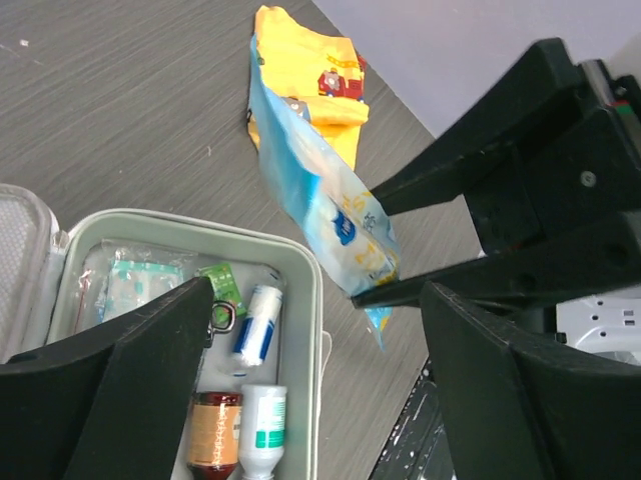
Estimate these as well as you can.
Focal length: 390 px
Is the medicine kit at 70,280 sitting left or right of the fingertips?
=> left
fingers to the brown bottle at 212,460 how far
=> roughly 0.270 metres
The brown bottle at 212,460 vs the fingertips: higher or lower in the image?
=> lower
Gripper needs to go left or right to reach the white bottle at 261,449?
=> left
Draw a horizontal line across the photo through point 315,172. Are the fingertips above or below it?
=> below
